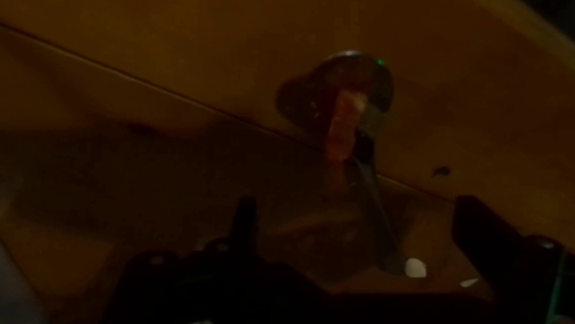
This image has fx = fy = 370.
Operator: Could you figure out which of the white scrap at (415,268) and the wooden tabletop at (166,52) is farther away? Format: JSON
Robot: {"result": "white scrap"}
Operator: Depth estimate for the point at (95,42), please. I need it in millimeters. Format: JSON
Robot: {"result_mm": 128}
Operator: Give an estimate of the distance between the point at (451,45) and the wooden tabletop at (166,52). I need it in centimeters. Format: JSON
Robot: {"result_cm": 10.4}
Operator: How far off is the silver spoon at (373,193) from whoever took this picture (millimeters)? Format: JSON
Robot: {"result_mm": 189}
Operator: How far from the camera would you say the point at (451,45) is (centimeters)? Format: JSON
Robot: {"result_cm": 13.5}
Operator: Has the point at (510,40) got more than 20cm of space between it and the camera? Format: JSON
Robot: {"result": false}
